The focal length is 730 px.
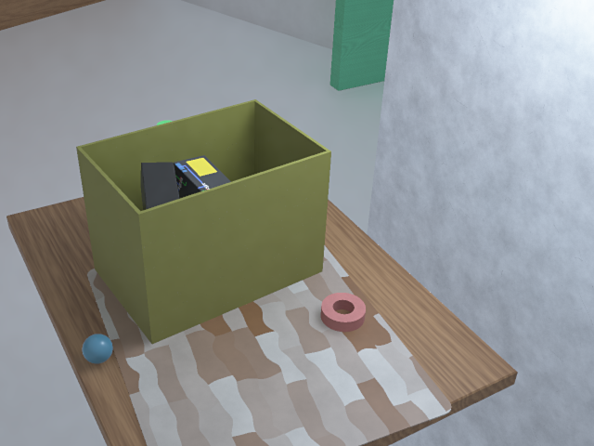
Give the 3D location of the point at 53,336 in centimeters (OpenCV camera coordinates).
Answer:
(-75.5, 35.2, 227.2)

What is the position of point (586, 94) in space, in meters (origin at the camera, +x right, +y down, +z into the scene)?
(0.446, -0.198, 1.125)

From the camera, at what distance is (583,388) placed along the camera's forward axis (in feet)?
4.255

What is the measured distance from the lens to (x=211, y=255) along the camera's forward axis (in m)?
1.007

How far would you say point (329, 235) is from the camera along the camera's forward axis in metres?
1.259

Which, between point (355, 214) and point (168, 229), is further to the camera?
point (355, 214)

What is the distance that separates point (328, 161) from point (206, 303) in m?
0.269

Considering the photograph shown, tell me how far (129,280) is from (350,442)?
374 millimetres

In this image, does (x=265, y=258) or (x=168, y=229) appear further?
(x=265, y=258)

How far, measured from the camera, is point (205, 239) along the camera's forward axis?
986mm

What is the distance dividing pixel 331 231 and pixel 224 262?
292mm

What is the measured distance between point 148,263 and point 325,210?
0.291 m

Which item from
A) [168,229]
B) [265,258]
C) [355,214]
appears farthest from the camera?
[355,214]

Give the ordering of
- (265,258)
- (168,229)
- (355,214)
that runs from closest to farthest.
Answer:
(168,229) < (265,258) < (355,214)

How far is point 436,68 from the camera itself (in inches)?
55.68

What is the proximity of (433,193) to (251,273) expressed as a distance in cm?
58.8

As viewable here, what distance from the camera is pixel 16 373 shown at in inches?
84.42

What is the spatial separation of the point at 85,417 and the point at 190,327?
112.4 centimetres

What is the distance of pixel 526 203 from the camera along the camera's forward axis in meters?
1.298

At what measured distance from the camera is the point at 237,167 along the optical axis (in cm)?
122.1

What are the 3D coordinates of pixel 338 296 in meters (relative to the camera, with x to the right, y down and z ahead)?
(0.062, 0.111, 1.095)

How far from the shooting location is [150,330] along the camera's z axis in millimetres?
1010
